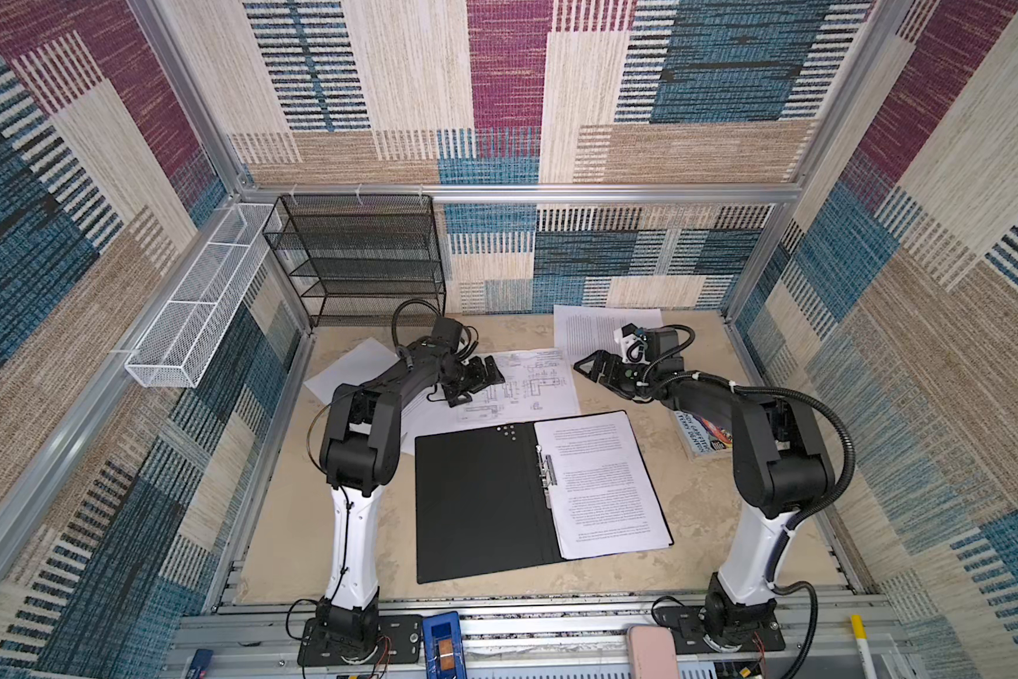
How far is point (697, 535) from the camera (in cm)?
86.0
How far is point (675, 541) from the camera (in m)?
0.850
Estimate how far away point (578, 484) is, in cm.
92.0
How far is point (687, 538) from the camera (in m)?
0.856
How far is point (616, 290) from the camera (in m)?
1.224
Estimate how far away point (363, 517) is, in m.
0.611
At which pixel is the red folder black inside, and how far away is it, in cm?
(454, 518), 87.5 cm
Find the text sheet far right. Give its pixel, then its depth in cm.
(604, 499), 90.4 cm
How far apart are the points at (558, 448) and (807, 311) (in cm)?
61.8
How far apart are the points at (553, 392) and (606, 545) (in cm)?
36.5
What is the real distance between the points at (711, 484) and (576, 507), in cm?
29.1
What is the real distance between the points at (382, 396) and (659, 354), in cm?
49.8
